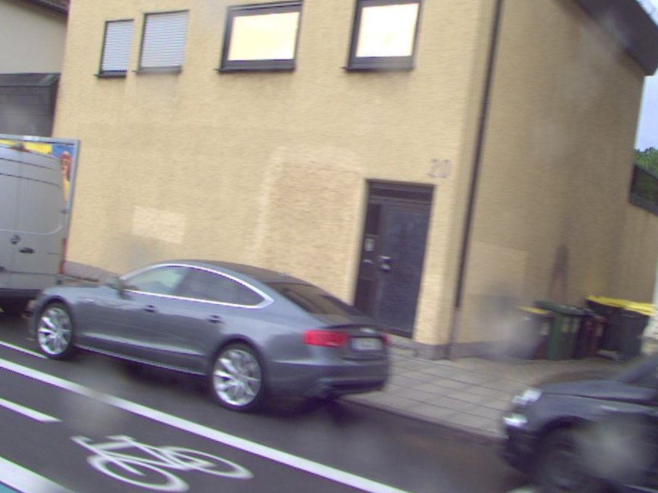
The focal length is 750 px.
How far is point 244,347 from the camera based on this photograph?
7554 mm

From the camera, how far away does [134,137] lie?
16797mm

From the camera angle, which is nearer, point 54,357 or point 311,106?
point 54,357

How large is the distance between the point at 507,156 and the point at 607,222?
19.4 feet

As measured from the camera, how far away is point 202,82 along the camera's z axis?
615 inches

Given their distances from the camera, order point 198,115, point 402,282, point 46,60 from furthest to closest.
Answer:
point 46,60 > point 198,115 > point 402,282

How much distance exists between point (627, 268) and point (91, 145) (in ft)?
45.3

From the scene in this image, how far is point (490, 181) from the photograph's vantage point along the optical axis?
12.8m

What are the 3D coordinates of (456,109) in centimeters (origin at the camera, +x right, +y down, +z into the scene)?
(203, -208, 1192)

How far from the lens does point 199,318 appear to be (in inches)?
309

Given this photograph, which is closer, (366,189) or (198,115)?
(366,189)

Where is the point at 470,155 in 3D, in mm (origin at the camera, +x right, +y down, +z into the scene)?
(2278, -1399, 12067)

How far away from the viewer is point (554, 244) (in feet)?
50.4

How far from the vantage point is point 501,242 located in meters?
13.4

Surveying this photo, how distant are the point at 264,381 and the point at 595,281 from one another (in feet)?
40.7

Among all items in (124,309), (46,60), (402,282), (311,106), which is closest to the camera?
(124,309)

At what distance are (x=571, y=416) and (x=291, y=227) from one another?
29.1 feet

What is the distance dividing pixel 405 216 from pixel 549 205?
399 cm

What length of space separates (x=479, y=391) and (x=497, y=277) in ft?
12.4

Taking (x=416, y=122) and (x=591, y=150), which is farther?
(x=591, y=150)

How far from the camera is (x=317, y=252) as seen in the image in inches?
529

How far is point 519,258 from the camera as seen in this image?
14023 mm

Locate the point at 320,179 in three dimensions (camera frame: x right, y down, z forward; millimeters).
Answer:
(-130, -1152, 13501)
